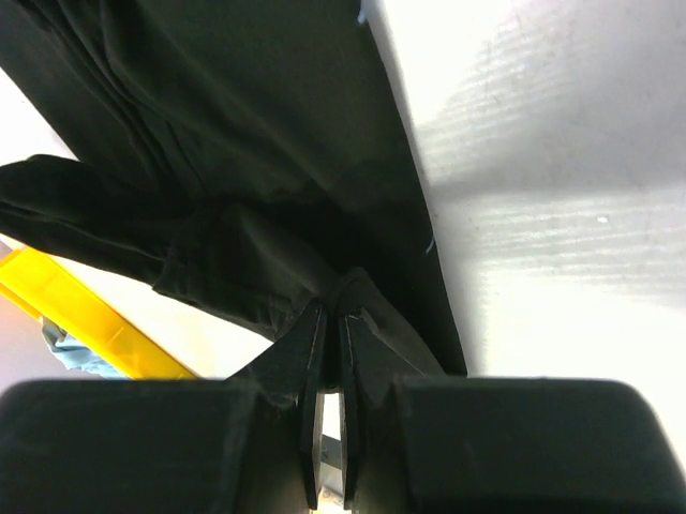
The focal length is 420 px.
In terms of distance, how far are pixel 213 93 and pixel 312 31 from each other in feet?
0.19

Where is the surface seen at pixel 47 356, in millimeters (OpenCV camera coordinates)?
(-553, 190, 787)

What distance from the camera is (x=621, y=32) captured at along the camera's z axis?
0.09 meters

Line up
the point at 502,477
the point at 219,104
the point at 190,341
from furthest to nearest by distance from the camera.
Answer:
the point at 190,341 > the point at 219,104 > the point at 502,477

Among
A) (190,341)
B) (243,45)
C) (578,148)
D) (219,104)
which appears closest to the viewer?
(578,148)

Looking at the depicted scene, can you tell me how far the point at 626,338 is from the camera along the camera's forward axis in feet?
0.49

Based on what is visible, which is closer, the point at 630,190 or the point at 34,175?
the point at 630,190

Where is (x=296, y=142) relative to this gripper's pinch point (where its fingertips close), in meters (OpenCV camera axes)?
(-0.014, -0.061, 0.007)

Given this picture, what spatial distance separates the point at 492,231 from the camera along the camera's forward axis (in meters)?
0.14

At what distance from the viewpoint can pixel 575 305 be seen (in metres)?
0.15

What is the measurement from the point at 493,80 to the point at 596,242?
0.06 metres

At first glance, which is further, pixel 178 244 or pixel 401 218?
pixel 178 244

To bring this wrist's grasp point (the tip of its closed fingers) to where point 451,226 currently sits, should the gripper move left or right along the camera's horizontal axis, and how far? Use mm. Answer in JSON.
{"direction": "right", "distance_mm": 43}

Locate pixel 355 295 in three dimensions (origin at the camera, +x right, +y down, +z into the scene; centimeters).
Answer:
(0.5, 1.5, 15.6)

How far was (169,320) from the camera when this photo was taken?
523 millimetres

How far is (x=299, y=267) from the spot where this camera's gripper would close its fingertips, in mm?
35

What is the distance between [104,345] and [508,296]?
2.102 feet

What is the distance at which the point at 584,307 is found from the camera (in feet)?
0.49

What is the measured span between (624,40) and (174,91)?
0.498 ft

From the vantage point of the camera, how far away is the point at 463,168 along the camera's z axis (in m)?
0.13

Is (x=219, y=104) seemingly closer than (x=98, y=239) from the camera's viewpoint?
Yes

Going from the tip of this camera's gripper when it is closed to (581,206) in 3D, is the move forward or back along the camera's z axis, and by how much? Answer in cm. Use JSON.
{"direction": "back", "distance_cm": 2.8}

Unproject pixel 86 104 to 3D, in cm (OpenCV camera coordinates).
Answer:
(-13.4, -8.0, 22.0)

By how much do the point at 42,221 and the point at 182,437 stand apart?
0.825 feet

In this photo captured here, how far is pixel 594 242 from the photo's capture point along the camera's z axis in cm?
12.8

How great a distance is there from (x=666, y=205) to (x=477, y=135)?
0.05 metres

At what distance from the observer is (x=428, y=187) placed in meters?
0.15
